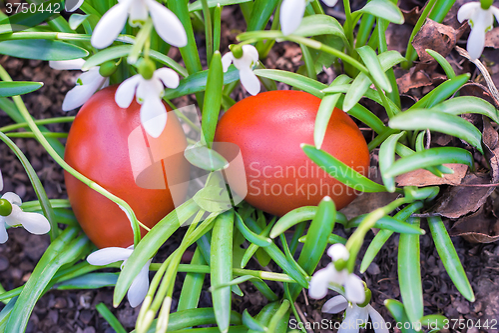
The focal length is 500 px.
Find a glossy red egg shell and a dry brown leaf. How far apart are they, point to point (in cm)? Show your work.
Glossy red egg shell: at (116, 168), depth ≈ 19.3 cm
Dry brown leaf: at (431, 178), depth ≈ 19.1 cm
Offset across the image ≈ 12.1 cm
Depth offset = 19.3 - 19.1 = 0.2 cm
Straight-line distance = √(offset across the image² + depth offset²) = √(12.1² + 0.2²) = 12.1 cm
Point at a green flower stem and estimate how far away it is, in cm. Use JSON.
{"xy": [307, 44], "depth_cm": 15.0}
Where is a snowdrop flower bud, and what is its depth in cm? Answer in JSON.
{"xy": [148, 97], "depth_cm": 15.7}
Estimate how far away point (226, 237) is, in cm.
19.0
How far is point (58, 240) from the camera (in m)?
0.212
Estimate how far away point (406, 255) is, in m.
0.180
